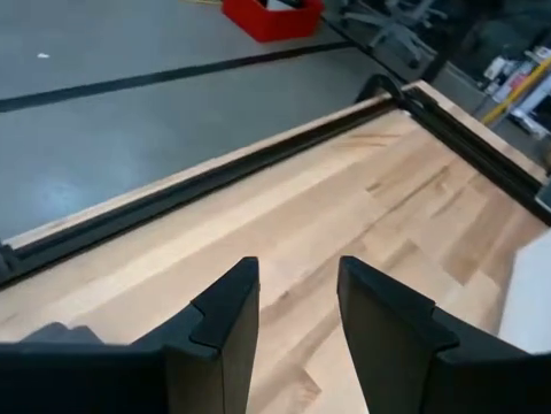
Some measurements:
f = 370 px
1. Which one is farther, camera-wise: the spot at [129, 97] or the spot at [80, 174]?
I'd go with the spot at [129, 97].
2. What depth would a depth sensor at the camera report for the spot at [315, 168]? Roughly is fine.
Depth: 52 centimeters.
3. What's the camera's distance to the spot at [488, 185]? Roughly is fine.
The spot at [488, 185] sits about 66 centimeters away.
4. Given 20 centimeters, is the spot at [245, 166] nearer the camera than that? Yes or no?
no
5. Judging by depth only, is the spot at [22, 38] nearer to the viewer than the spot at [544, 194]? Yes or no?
no
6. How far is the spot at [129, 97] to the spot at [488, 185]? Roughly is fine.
It comes to 137 centimeters.
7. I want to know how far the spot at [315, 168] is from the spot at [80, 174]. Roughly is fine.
The distance is about 99 centimeters.
